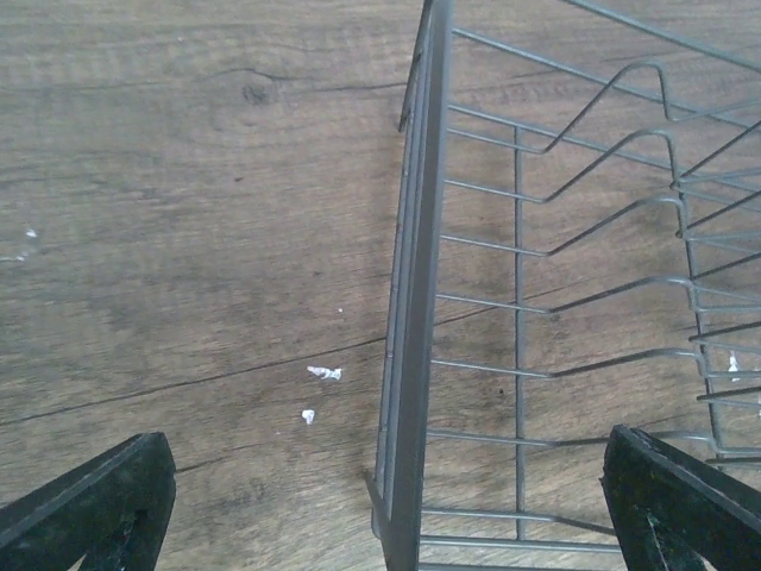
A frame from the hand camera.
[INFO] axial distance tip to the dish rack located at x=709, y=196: 22.4 centimetres
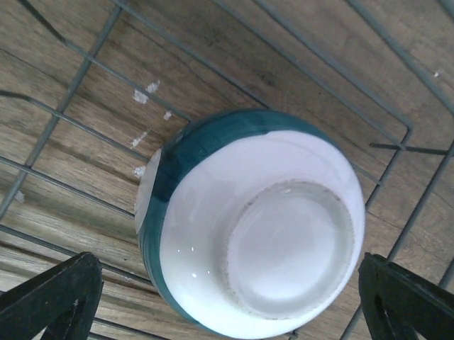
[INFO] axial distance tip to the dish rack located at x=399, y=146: 13.9 centimetres
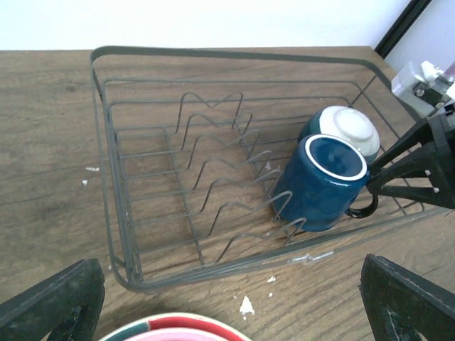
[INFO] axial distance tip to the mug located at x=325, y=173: 17.7 centimetres
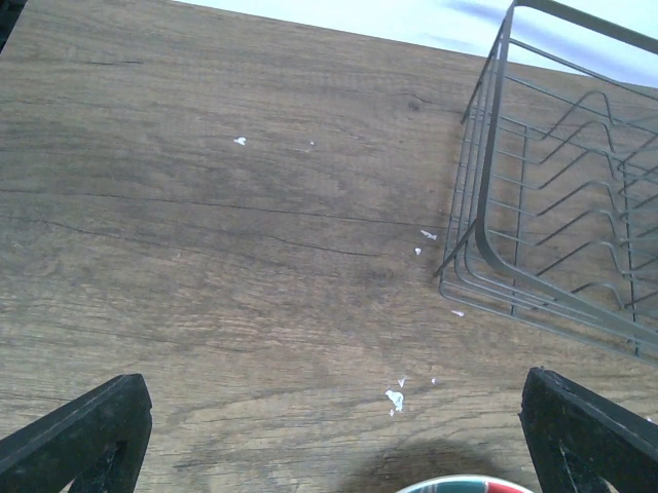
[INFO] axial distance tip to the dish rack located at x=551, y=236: 27.0 centimetres
